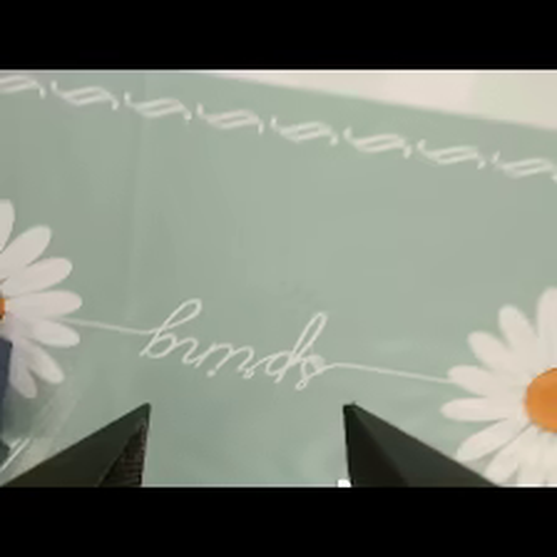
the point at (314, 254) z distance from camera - 29.7 centimeters
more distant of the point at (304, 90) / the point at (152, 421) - the point at (152, 421)
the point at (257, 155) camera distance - 28.6 centimeters
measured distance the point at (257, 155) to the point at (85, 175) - 8.9 centimeters
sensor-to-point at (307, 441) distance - 32.5 centimeters
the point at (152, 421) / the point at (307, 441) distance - 8.9 centimeters
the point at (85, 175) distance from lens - 29.3 centimeters
